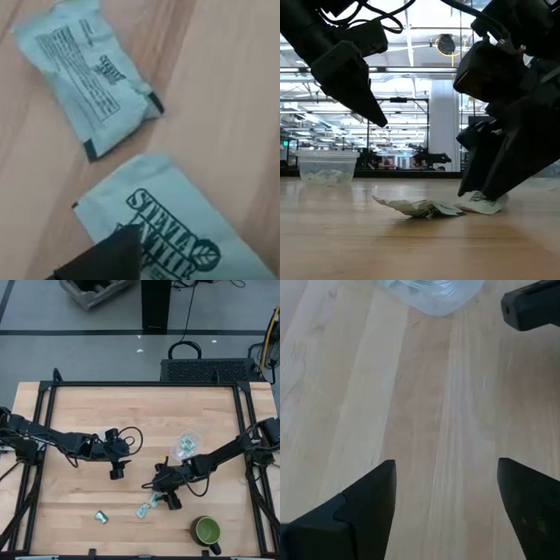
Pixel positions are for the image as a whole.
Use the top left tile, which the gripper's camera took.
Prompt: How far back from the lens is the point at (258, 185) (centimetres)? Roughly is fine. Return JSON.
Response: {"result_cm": 12}

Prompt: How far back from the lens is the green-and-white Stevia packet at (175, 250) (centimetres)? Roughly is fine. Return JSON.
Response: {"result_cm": 11}

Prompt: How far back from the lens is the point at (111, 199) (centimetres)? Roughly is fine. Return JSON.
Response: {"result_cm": 12}

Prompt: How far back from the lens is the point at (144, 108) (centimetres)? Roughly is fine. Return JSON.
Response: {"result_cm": 13}

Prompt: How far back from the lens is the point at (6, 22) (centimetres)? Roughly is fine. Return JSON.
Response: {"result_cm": 17}

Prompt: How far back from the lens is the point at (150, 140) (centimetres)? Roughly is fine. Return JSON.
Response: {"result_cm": 13}

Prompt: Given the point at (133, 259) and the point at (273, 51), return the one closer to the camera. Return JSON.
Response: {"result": "point at (133, 259)"}

